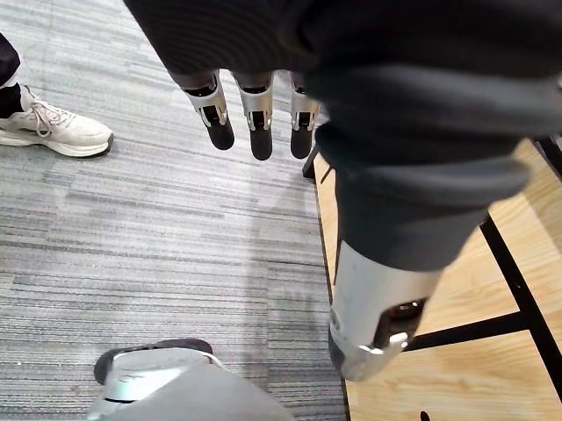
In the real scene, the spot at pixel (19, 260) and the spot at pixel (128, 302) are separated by 0.215 m, point to point.
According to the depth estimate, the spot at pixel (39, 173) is 0.593 m from the camera.
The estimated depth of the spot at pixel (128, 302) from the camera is 0.532 m.
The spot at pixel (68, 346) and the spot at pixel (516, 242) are 0.686 m apart.
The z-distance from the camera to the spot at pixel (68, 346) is 0.467 m.
